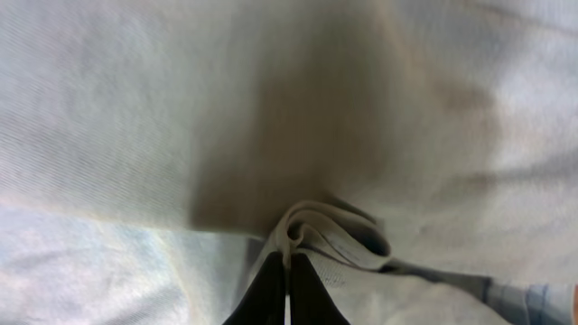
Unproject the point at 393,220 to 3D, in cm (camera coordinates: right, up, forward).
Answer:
(4.0, -2.2, 10.9)

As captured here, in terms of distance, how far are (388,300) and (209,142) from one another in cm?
9.9

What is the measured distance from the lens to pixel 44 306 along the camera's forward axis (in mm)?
140

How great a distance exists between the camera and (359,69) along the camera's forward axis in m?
0.091

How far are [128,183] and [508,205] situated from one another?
0.140 metres

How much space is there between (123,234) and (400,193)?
0.112m

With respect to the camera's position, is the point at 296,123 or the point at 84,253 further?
the point at 84,253

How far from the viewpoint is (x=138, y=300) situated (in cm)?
13.6

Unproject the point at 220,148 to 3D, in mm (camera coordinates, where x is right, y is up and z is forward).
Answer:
(-23, 5, 104)

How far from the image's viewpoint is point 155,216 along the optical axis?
0.116 meters

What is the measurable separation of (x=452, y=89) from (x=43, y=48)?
0.426 ft

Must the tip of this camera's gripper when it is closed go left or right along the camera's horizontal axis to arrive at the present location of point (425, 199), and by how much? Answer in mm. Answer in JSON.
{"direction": "right", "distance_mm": 51}

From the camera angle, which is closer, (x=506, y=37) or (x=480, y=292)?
(x=506, y=37)

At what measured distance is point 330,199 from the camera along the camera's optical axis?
0.354ft

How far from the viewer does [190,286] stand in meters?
0.130

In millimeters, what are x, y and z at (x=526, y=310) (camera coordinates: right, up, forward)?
(100, -62, 121)

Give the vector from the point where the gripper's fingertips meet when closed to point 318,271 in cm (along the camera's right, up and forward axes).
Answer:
(1.3, -1.0, 2.5)

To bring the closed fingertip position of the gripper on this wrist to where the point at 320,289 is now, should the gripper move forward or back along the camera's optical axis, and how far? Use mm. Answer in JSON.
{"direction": "back", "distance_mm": 27}

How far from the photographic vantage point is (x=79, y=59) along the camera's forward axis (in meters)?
0.093

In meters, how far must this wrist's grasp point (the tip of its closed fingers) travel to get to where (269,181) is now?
0.031

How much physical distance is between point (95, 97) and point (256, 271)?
0.088 meters

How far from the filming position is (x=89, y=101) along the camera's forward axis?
99 mm

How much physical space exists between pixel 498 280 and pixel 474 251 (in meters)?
0.019

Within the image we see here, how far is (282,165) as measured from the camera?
105 mm

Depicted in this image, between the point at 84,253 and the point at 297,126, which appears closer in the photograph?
the point at 297,126
